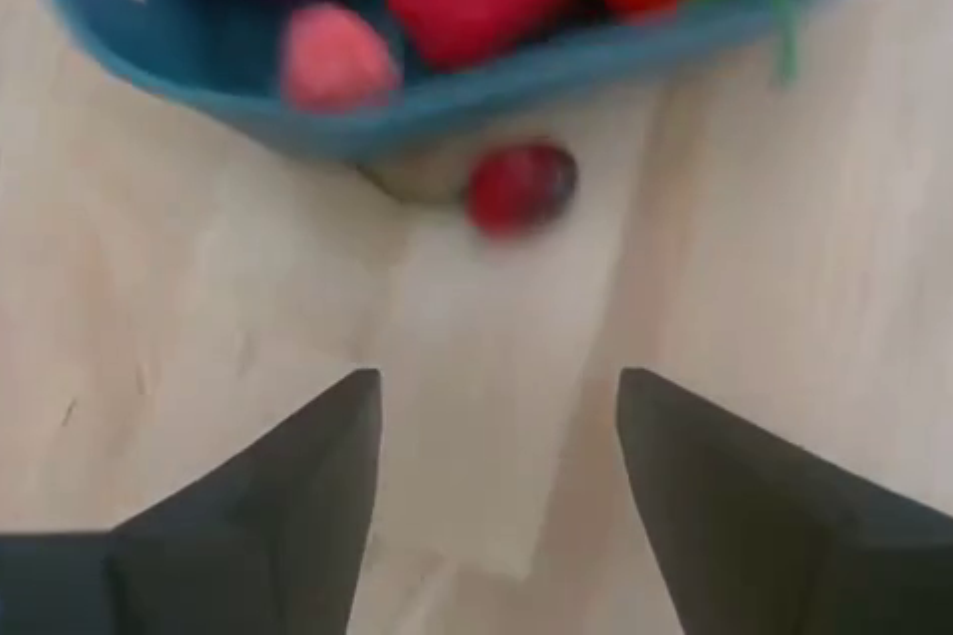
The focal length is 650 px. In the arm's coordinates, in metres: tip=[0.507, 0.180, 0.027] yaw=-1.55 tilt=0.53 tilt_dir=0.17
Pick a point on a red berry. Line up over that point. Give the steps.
Red berry: at (521, 187)
Going straight down, the gripper lands at: (509, 388)
Offset right in the image ≈ 0.002 m
Offset up in the image ≈ 0.040 m
Image right, in the arm's axes = (cos(yaw), sin(yaw)) = (cos(-1.55), sin(-1.55)) = (0.021, -1.000)
Image up, in the arm's axes = (-sin(yaw), cos(yaw)) = (1.000, 0.021)
Move = offset right * image right + offset up * image up = 0.002 * (0.021, -1.000) + 0.040 * (1.000, 0.021) = (0.040, -0.001) m
New position = tip + move = (0.507, 0.180) + (0.040, -0.001) = (0.547, 0.179) m
Distance to move = sqrt(0.040^2 + (-0.001)^2) = 0.040 m
Lined up before the move (within 0.02 m)? 0.040 >= 0.02, so no
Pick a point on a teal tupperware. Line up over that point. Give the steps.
Teal tupperware: at (183, 37)
Going straight down, the gripper lands at: (509, 388)
Offset right in the image ≈ -0.065 m
Offset up in the image ≈ 0.068 m
Image right, in the arm's axes = (cos(yaw), sin(yaw)) = (cos(-1.55), sin(-1.55)) = (0.021, -1.000)
Image up, in the arm's axes = (-sin(yaw), cos(yaw)) = (1.000, 0.021)
Move = offset right * image right + offset up * image up = -0.065 * (0.021, -1.000) + 0.068 * (1.000, 0.021) = (0.067, 0.066) m
New position = tip + move = (0.507, 0.180) + (0.067, 0.066) = (0.574, 0.246) m
Distance to move = sqrt(0.067^2 + 0.066^2) = 0.094 m
Lined up before the move (within 0.02 m)? 0.094 >= 0.02, so no
